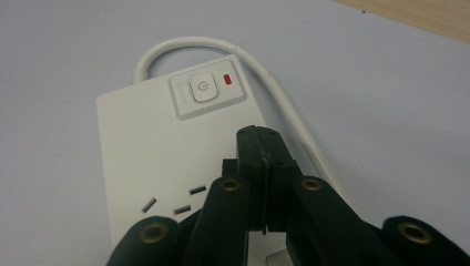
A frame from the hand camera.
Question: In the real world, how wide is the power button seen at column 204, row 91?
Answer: 0.5 in

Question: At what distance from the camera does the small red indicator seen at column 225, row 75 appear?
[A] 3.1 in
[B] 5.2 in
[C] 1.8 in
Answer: B

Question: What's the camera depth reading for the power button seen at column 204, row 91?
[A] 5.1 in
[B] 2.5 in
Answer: A

